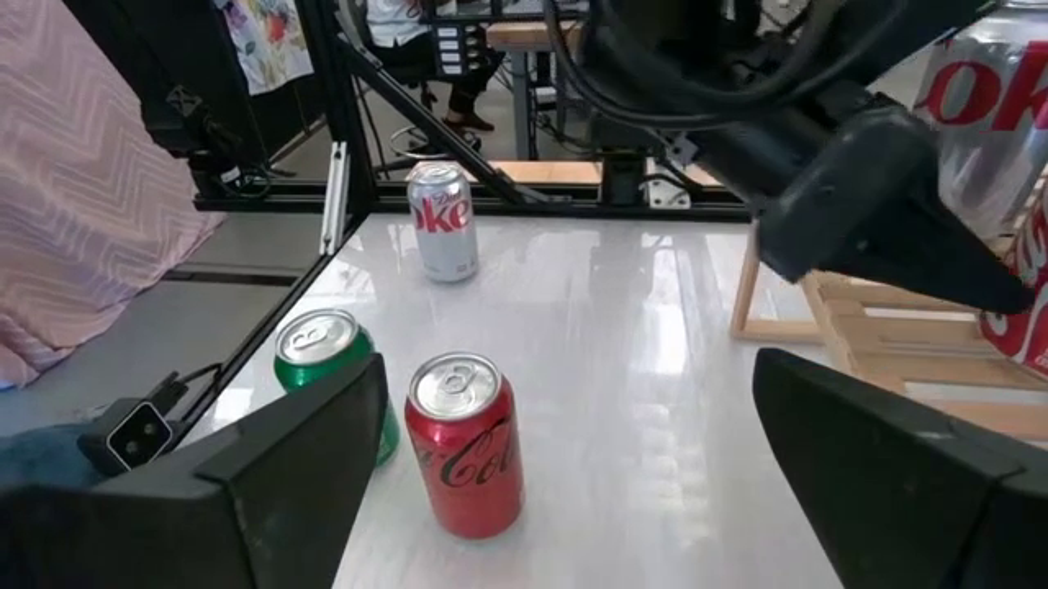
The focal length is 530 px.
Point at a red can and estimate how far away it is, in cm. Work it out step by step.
Location: (460, 414)
Edge pixels: (415, 451), (517, 439)
Apparent span = sqrt((517 - 415)**2 + (451 - 439)**2) = 103 px
Physical span ~ 6.1 cm
Distance from the camera = focal length * physical span / apparent span = 530 * 6.1 / 103 = 31.4 cm
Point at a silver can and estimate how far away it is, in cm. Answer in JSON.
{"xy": [984, 92], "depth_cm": 20.0}
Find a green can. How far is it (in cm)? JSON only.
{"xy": [325, 342], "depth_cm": 34.9}
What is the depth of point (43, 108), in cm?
190.4
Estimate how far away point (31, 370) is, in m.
1.848
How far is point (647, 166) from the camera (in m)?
0.724
